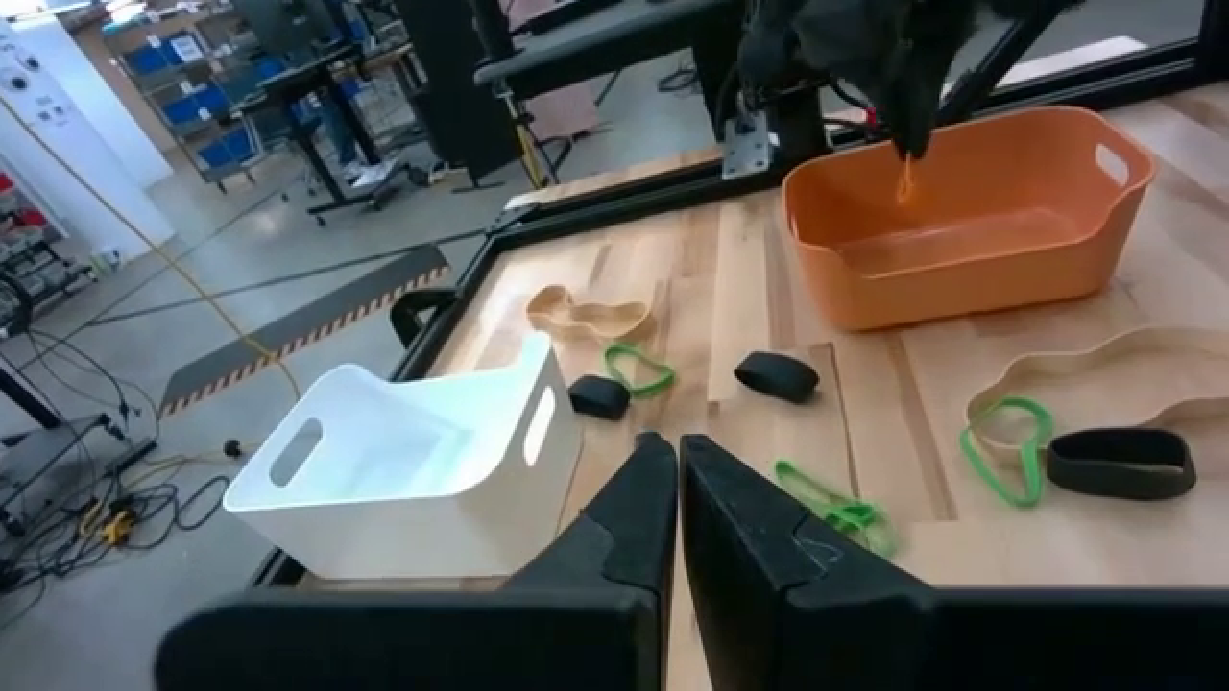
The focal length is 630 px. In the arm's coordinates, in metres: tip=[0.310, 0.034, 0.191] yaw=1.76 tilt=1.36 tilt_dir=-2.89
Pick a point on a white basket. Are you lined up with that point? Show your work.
White basket: at (404, 517)
Going straight down, the gripper lands: below the image
Offset right in the image: about -0.172 m
Offset up in the image: about 0.147 m
Image right, in the arm's axes = (cos(yaw), sin(yaw)) = (cos(1.76), sin(1.76)) = (-0.188, 0.982)
Image up, in the arm's axes = (-sin(yaw), cos(yaw)) = (-0.982, -0.188)
Move = offset right * image right + offset up * image up = -0.172 * (-0.188, 0.982) + 0.147 * (-0.982, -0.188) = (-0.112, -0.197) m
Target = tip + move = (0.310, 0.034) + (-0.112, -0.197) = (0.198, -0.163) m
Distance to move = sqrt((-0.112)^2 + (-0.197)^2) = 0.227 m
Lined up (within 0.02 m)? 0.227 >= 0.02, so no
